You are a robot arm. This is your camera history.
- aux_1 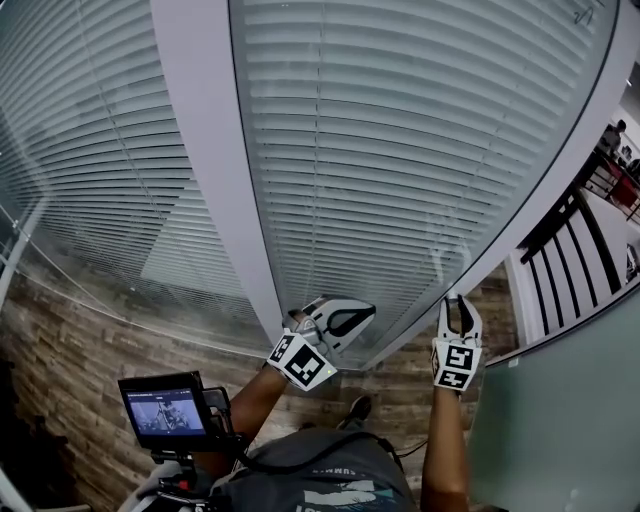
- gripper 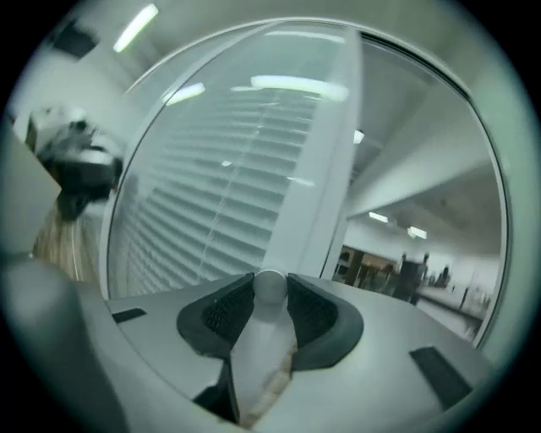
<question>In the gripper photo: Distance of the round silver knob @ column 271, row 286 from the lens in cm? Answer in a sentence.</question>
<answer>Measured from the camera, the round silver knob @ column 271, row 286 is 11.0 centimetres away.</answer>
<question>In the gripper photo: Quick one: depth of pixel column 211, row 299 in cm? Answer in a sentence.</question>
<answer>Looking through the camera, pixel column 211, row 299 is about 6.2 centimetres away.</answer>
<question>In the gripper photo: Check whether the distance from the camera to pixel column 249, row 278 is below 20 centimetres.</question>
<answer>yes</answer>
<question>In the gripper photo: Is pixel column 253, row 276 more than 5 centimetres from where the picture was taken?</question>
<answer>yes</answer>
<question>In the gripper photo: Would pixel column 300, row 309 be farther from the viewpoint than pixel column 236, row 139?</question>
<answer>no</answer>
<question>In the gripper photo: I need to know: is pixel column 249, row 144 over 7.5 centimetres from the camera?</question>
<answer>yes</answer>
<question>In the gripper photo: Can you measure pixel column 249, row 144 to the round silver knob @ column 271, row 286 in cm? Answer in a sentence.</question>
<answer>The vector from pixel column 249, row 144 to the round silver knob @ column 271, row 286 has a length of 18.9 centimetres.</answer>
